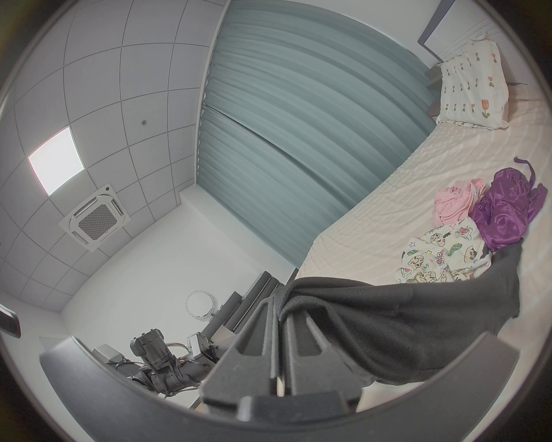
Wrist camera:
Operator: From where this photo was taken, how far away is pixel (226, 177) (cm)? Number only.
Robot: 245.7
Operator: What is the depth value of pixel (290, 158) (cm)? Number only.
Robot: 169.4
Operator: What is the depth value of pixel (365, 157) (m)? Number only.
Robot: 1.246
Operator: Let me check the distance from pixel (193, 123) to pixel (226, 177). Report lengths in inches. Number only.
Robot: 42.5
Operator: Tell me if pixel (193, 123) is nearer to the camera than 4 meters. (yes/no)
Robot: Yes
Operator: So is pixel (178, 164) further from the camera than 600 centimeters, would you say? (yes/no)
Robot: No
